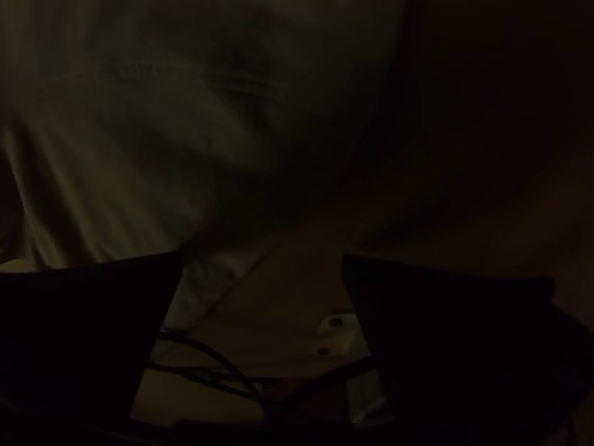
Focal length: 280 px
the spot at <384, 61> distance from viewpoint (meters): 0.071
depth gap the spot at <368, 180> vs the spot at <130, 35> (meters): 0.040
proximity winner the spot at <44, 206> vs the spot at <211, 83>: spot at <211, 83>
